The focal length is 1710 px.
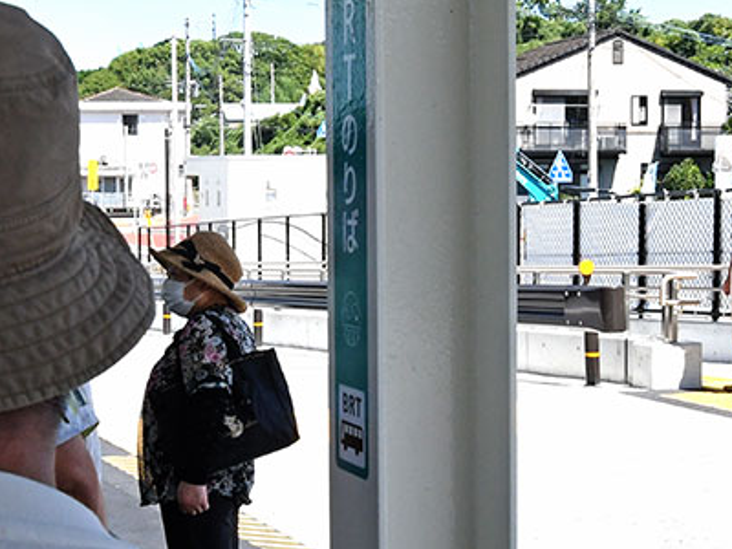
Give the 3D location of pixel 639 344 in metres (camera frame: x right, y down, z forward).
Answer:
(2.27, 0.59, 14.45)

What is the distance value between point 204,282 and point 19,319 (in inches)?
197

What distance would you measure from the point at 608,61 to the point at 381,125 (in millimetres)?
78451

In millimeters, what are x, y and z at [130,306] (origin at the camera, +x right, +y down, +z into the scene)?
(-151, 21, 1094)

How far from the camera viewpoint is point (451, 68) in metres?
3.07

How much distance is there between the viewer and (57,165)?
3.45 feet

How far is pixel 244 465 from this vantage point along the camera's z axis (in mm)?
6061

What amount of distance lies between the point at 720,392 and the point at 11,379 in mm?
13383

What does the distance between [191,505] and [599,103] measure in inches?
2977

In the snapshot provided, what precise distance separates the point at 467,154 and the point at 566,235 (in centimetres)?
3359

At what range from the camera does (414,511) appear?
3.09 m

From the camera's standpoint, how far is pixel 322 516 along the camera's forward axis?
9464 mm

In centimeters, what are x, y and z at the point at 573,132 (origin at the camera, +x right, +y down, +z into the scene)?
(953, -653, 7970)

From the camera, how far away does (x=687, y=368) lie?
14235mm

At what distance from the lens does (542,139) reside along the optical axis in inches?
3094

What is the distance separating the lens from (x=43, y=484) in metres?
1.01

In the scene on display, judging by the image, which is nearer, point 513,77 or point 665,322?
point 513,77

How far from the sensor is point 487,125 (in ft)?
10.1

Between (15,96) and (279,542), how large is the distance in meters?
7.79

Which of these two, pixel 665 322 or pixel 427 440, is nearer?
pixel 427 440
